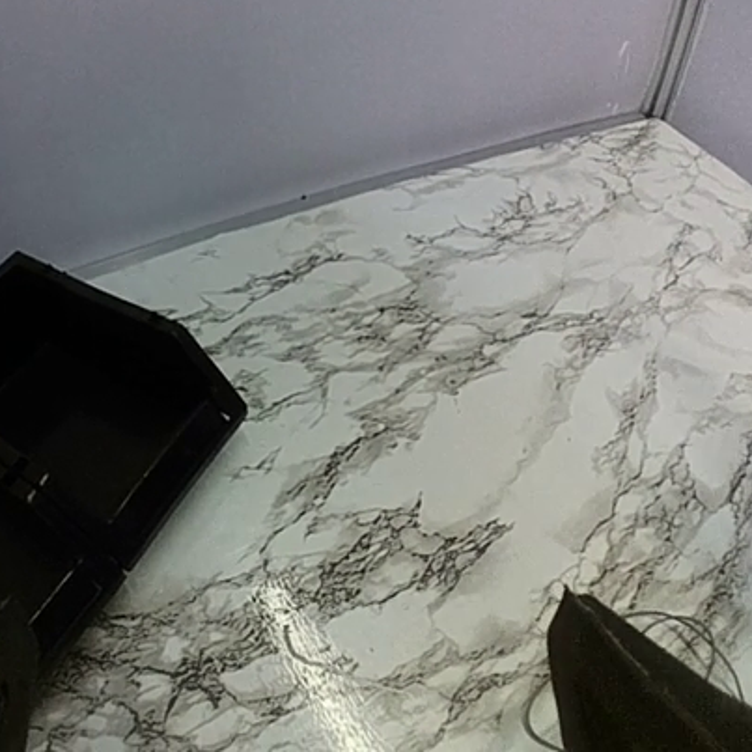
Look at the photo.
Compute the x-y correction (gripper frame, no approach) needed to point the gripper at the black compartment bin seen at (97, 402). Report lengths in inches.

left by 5.0 in and down by 5.2 in

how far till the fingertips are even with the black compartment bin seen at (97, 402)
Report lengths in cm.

28.1 cm

